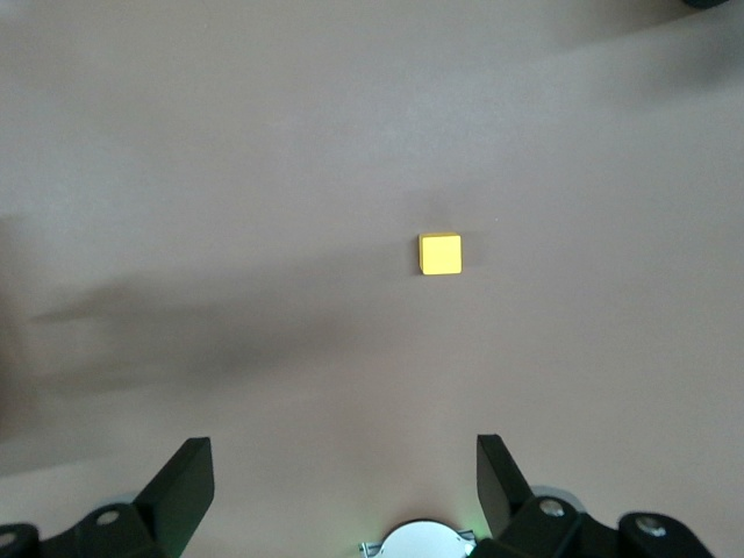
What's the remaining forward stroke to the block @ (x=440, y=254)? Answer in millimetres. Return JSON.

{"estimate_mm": 431}

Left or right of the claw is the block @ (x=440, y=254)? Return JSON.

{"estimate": "right"}

